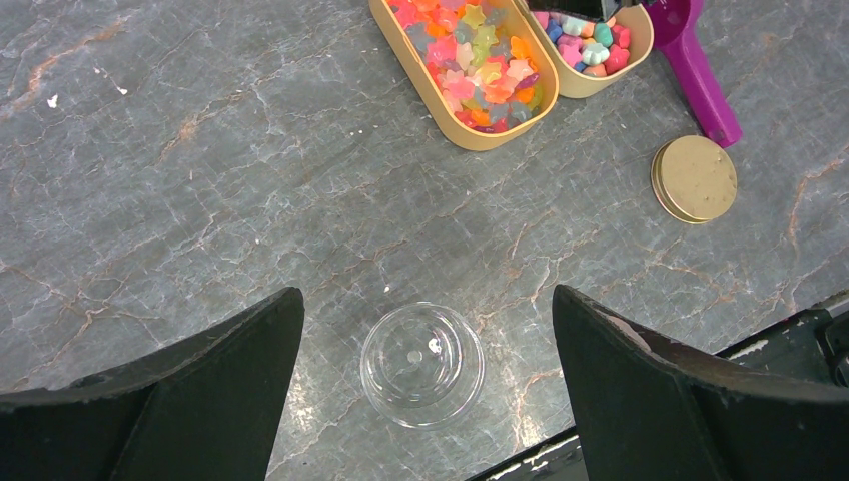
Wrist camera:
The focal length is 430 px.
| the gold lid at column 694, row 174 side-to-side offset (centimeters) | right by 24.7 |
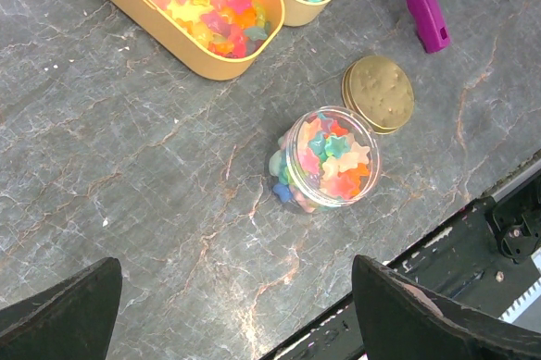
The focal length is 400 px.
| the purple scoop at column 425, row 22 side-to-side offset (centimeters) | right by 21.1 |
